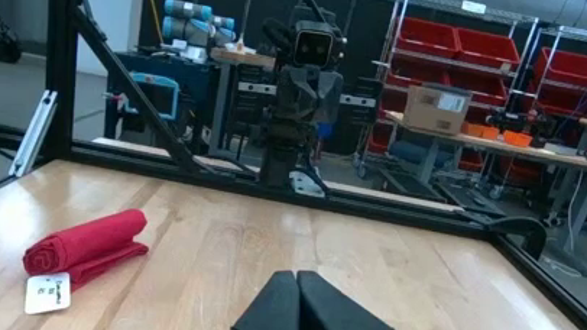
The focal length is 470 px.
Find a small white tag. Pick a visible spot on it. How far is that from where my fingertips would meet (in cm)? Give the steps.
Where the fingertips would meet: at (296, 289), depth ~ 10.9 cm
Small white tag: at (48, 287), depth ~ 38.6 cm
Ahead = object depth - fingertip depth = 38.6 - 10.9 = 27.7 cm
Right of the fingertips ~ -17.8 cm
Down from the fingertips ~ 4.6 cm
Total distance = sqrt(ahead**2 + right**2 + down**2) = sqrt(27.7**2 + (-17.8)**2 + 4.6**2) = 33.2 cm
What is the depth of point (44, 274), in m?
0.400
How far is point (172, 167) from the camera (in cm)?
74.7
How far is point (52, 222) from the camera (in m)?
0.517
